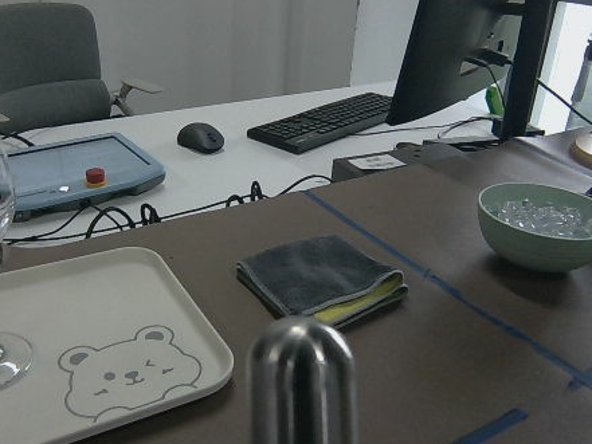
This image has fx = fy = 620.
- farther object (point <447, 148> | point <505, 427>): point <447, 148>
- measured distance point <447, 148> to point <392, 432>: 69.9 centimetres
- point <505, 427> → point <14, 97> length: 173.4 centimetres
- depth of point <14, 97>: 179.1 centimetres
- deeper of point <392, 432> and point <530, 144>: point <530, 144>
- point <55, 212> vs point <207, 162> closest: point <55, 212>
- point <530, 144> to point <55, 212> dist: 74.2 centimetres
